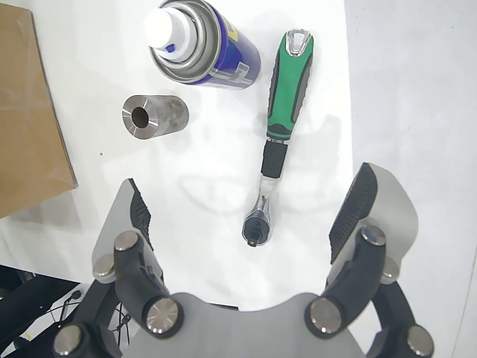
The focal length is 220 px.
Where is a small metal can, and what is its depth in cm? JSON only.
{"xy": [223, 58], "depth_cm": 12.6}
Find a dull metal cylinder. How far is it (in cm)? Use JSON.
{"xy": [147, 115], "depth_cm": 20.4}
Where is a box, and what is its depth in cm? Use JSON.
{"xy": [20, 165], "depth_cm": 24.7}
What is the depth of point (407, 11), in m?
0.618
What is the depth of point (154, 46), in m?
0.102
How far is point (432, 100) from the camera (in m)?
0.665
